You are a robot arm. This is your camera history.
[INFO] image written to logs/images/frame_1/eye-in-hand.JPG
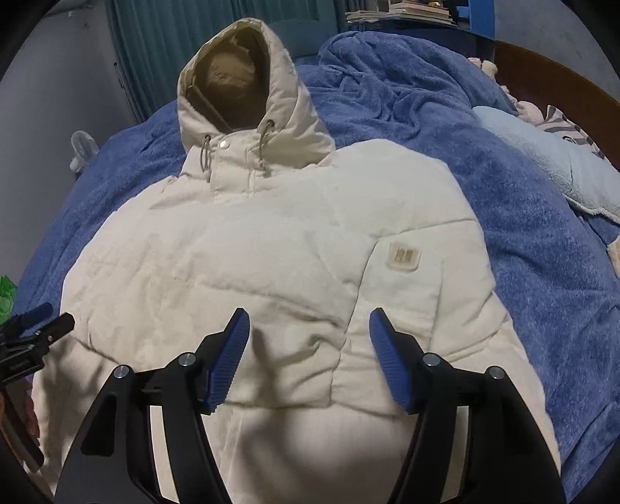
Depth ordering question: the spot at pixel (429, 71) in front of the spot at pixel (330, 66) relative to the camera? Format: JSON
{"result": true}
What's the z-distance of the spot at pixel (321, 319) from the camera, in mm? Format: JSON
{"result_mm": 141}
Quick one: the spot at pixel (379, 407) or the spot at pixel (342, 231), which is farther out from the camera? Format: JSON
{"result": "spot at pixel (342, 231)"}
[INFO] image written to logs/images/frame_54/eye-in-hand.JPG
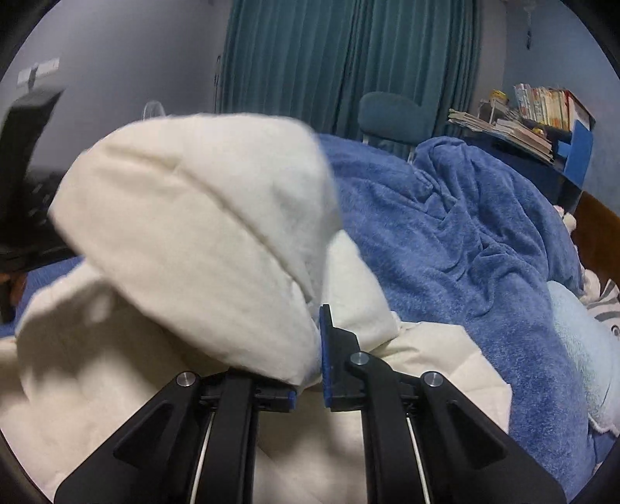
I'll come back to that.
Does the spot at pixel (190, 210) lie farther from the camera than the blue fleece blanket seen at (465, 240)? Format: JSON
{"result": false}
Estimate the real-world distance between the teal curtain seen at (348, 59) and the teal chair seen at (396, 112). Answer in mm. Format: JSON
{"result_mm": 999}
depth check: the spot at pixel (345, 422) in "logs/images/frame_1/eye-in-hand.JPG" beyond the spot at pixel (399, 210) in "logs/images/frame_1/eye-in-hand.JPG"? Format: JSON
{"result": false}
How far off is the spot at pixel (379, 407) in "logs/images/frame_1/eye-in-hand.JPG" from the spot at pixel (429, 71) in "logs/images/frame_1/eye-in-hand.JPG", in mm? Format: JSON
{"result_mm": 661}
